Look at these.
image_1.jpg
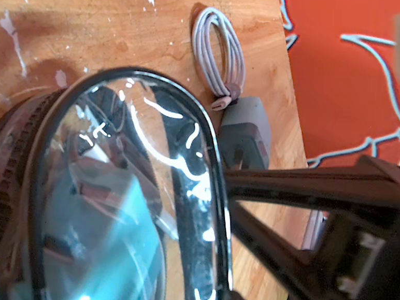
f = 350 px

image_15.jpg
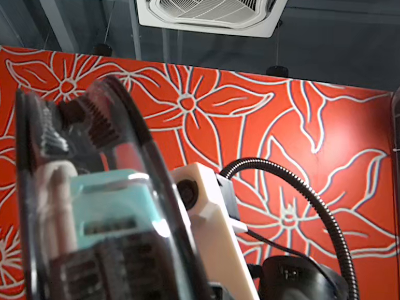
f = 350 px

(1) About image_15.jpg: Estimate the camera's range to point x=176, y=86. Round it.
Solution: approximately 82 centimetres
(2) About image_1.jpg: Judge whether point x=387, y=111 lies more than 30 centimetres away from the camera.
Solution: yes
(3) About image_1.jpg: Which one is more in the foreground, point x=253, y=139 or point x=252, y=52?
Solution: point x=253, y=139
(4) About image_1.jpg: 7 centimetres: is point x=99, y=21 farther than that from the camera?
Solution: yes
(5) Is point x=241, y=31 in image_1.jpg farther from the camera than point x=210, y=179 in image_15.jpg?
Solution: yes
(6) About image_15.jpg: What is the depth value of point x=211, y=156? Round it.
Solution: approximately 79 centimetres
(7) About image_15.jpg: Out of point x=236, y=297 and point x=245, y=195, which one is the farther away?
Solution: point x=245, y=195
